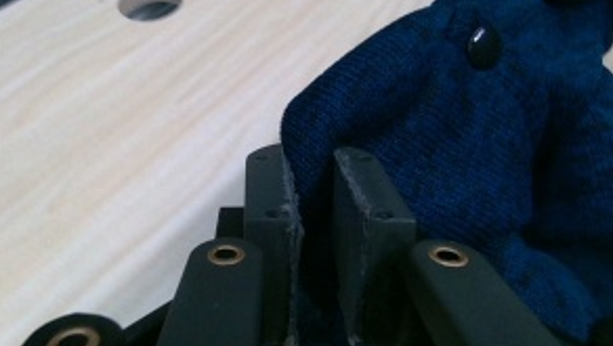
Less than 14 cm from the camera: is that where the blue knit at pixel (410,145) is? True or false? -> True.
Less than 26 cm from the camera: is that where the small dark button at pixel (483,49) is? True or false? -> True.
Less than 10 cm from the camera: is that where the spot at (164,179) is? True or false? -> False.
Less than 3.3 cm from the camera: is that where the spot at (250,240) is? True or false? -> False.
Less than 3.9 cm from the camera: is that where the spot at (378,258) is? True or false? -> False.
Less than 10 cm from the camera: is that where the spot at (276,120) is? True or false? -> False.
